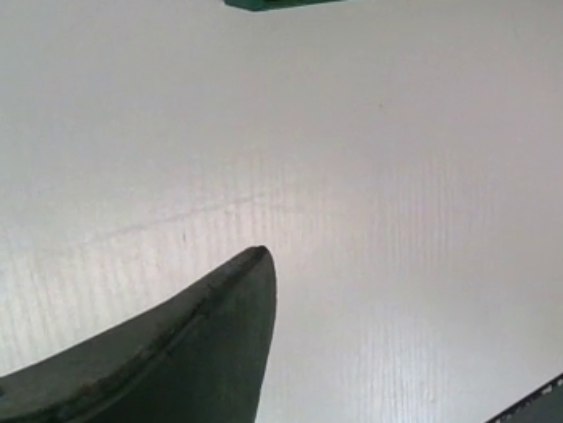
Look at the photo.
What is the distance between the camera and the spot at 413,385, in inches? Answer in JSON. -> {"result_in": 15.6}
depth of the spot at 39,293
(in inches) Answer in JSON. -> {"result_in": 10.6}
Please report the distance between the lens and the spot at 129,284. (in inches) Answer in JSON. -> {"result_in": 11.2}
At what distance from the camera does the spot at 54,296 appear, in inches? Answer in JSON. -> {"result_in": 10.7}
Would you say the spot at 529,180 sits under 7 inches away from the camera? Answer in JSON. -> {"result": false}
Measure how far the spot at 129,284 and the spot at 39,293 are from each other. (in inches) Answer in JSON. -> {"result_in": 1.2}
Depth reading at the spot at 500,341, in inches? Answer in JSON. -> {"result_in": 16.8}
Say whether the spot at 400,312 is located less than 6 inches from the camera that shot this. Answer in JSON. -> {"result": false}
